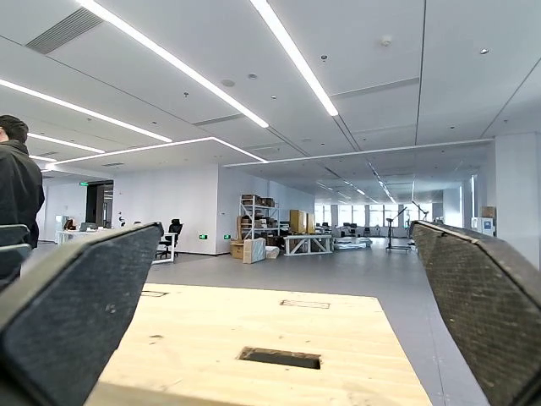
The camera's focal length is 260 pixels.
| depth to the point at (497,368) | 6.3 cm |
| distance from camera to the point at (488,370) | 6.5 cm |
| closer one (the point at (312,329), the point at (453,332)) | the point at (453,332) |
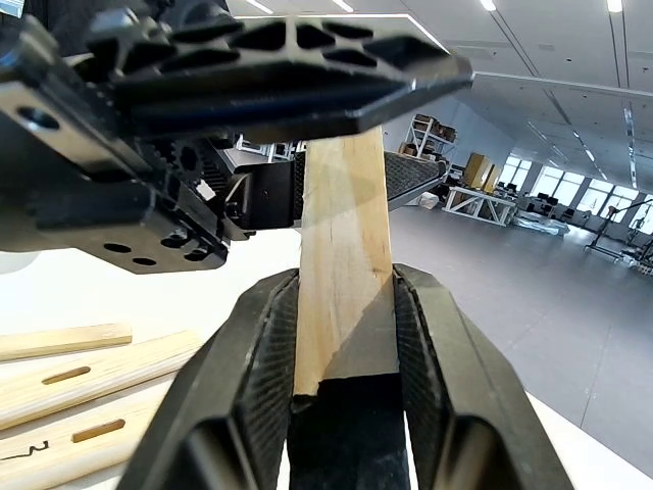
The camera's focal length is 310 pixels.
| depth to the bar seen at (345,236) | 9.6 cm |
| distance from camera to the point at (342,202) | 10.0 cm |
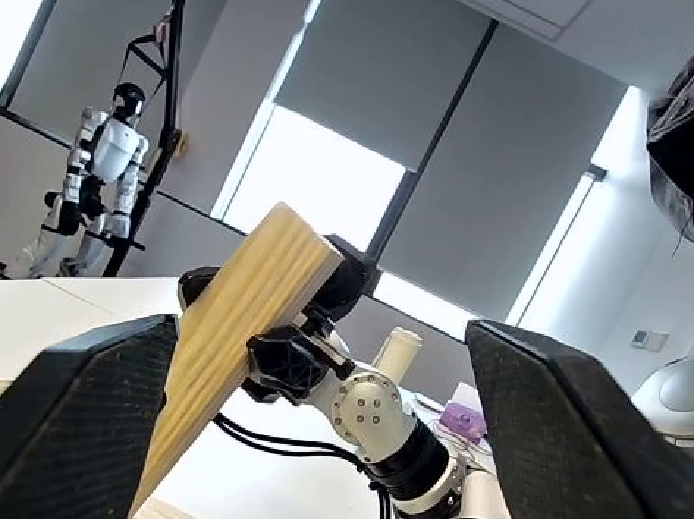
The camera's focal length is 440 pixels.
| depth to the point at (457,516) | 30.1 cm |
| distance from camera to the point at (197,384) | 19.8 cm |
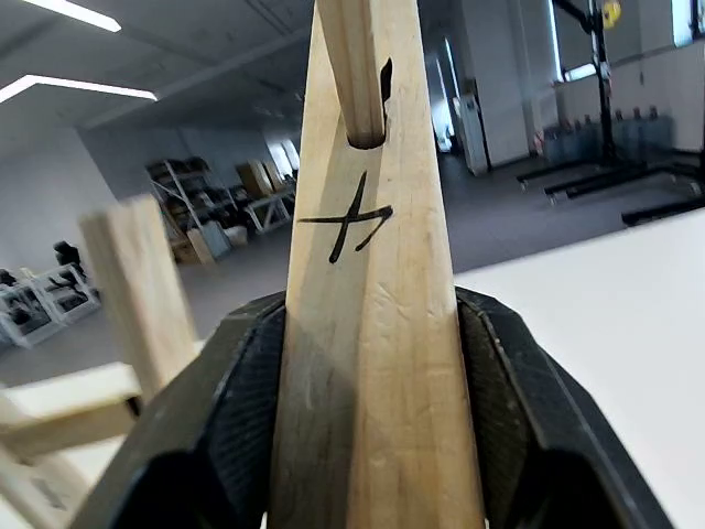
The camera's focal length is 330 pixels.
| depth to the held leg seen at (368,308) | 8.1 cm |
| distance from camera to the point at (401,459) | 6.8 cm |
